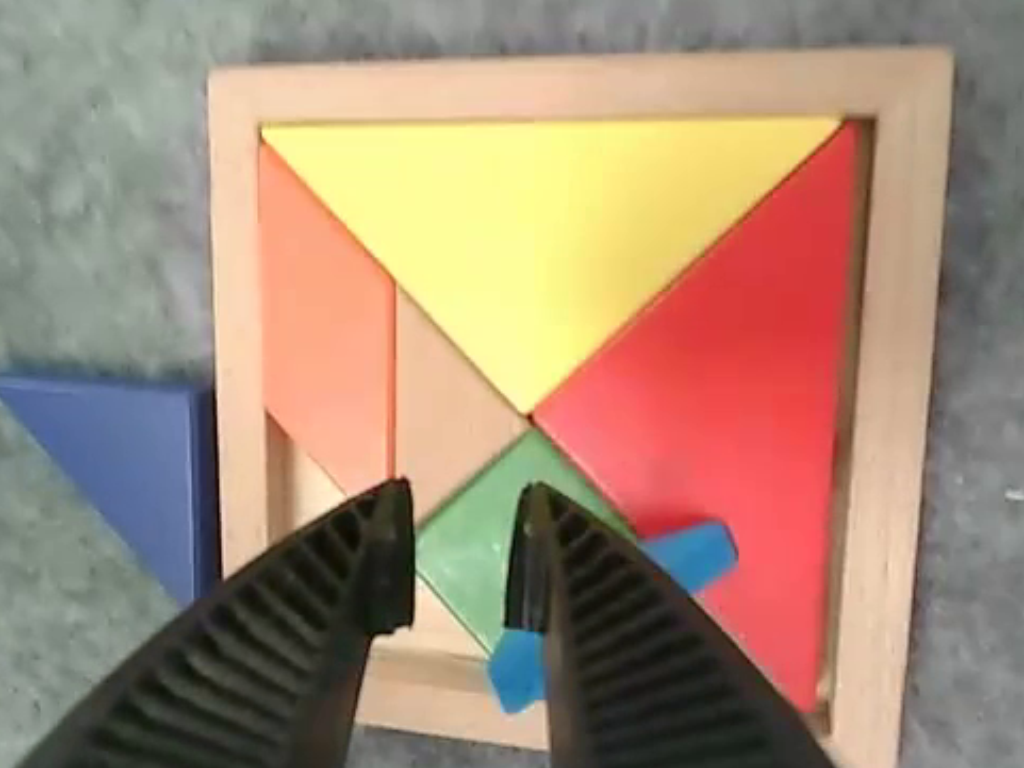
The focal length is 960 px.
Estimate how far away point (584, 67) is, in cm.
16.5
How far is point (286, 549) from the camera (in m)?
0.112
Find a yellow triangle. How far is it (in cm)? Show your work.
Location: (543, 222)
Edge pixels: (551, 122), (554, 388)
Apparent span = sqrt((554 - 551)**2 + (388 - 122)**2) = 266 px
Physical span ~ 4.7 cm
Depth = focal length * physical span / apparent span = 960 * 4.7 / 266 = 17.0 cm
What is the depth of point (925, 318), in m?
0.156
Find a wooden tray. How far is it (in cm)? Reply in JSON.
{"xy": [893, 381], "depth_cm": 15.9}
